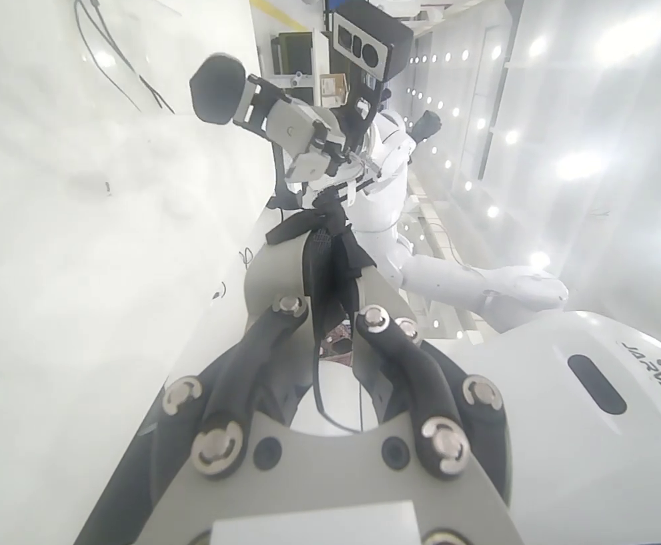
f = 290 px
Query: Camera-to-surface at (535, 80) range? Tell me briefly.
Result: 4335mm, roughly.
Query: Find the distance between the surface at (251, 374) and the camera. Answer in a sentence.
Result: The surface at (251, 374) sits about 78mm away.
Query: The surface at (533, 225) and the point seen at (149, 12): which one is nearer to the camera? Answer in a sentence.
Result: The point seen at (149, 12) is the nearer one.
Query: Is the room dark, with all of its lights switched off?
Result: No, the lights are on.
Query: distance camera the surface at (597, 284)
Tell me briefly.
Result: About 4299mm.
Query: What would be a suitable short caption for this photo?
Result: Robot gripper in a brightly lit room
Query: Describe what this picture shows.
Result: A wrist-camera view looks along a grey and black robotic gripper beside a plain white surface, with other robot parts and a bright room with many ceiling lights beyond.
